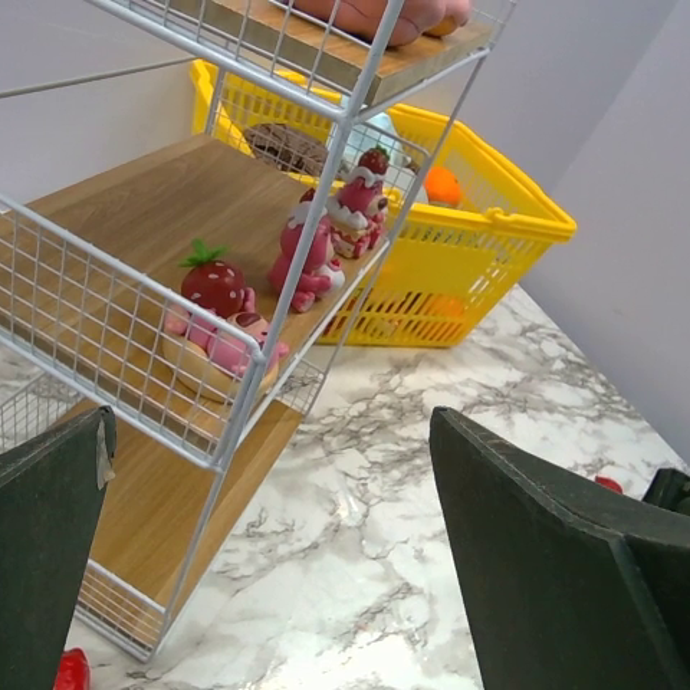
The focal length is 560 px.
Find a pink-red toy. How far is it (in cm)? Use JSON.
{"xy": [358, 207], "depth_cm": 40.1}
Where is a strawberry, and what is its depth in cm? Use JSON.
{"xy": [214, 283], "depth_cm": 26.4}
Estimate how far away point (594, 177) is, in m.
1.01
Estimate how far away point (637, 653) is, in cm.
6.3
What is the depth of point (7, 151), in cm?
70.1
